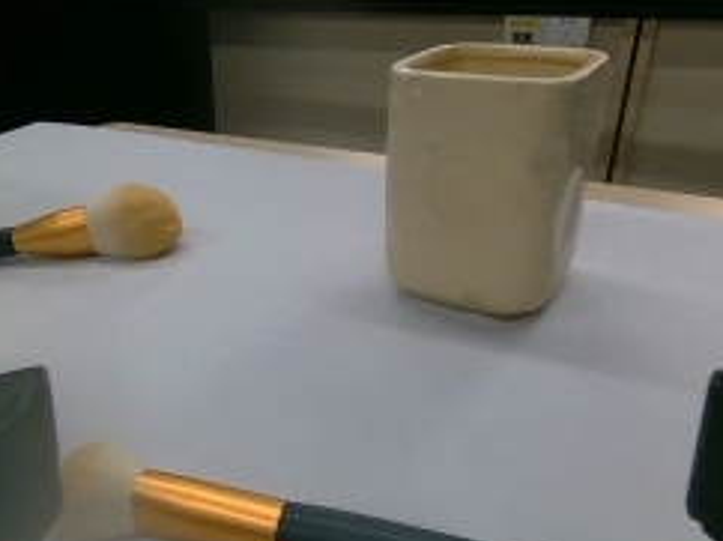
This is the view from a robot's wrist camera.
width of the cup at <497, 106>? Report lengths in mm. 89
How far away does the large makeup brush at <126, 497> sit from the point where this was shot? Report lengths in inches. 7.8
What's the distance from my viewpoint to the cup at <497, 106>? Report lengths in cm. 25.5
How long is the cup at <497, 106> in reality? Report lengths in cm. 13.3
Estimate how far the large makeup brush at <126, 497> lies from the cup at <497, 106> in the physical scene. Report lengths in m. 0.200
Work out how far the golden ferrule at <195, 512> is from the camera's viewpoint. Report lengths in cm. 19.4
